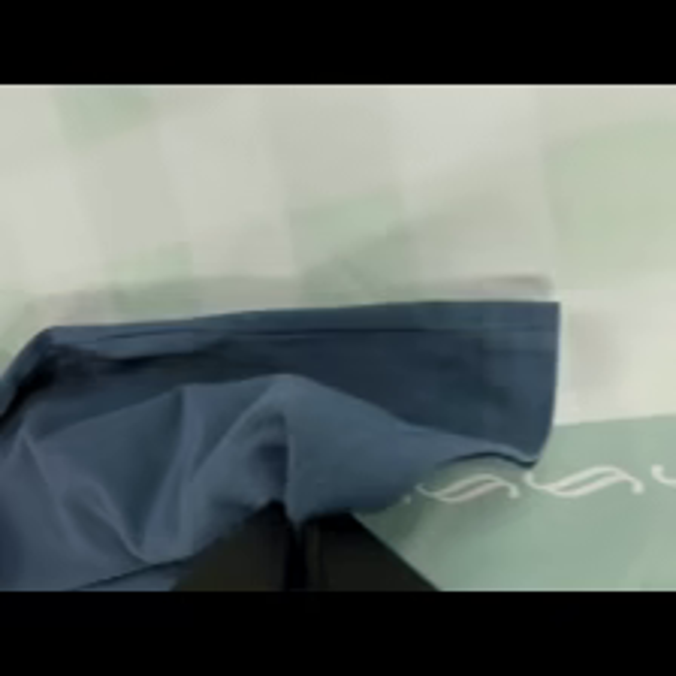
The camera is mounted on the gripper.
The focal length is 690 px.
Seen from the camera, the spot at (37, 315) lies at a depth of 11 inches.
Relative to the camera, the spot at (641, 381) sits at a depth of 8 inches.
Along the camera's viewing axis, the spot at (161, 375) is 10 inches out.
